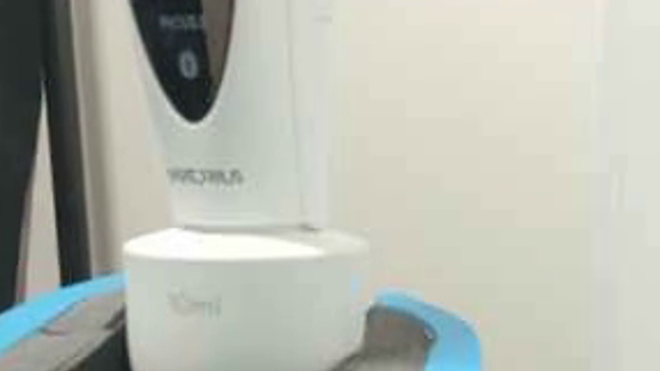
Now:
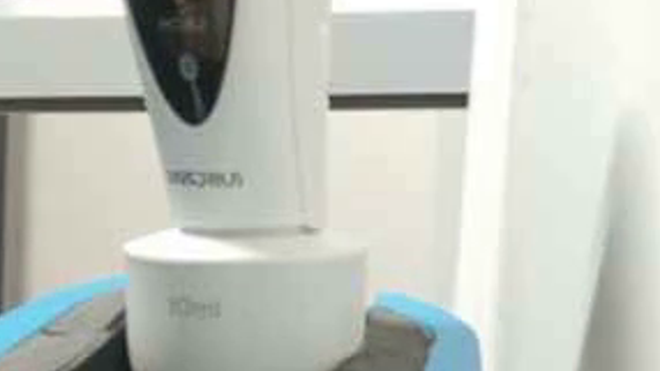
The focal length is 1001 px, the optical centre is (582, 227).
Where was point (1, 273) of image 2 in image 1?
[75, 99]
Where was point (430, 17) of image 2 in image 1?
out of view
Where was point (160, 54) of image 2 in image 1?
on the gripper
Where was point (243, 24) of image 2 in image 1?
moved
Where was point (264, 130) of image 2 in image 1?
moved
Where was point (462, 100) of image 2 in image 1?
out of view
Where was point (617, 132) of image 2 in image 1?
out of view
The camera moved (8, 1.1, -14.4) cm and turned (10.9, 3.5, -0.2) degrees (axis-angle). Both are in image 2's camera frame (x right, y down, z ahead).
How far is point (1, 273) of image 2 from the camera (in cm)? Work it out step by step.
Match in image 1: (75, 99)
Lens distortion: too large to triangulate
Depth ≈ 119.4 cm
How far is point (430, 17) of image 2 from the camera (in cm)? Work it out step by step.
Match in image 1: out of view, so can't triangulate
Depth ≈ 42.9 cm
